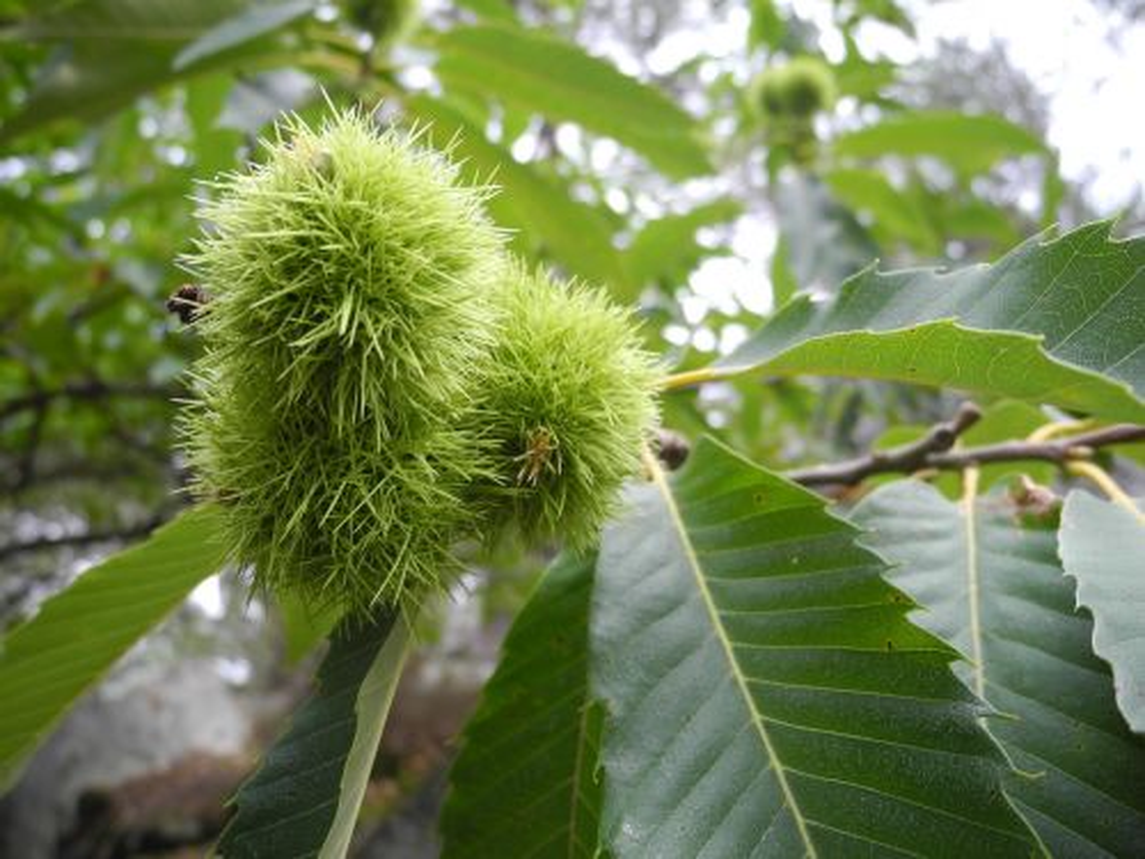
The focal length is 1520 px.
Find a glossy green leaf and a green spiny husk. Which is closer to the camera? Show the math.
Glossy green leaf: at (571, 90), depth ≈ 46.0 cm
Green spiny husk: at (344, 360), depth ≈ 26.4 cm
Comparison: 26.4 < 46.0
Answer: green spiny husk
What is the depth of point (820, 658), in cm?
27.3
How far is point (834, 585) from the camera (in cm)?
27.9
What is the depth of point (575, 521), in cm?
29.3
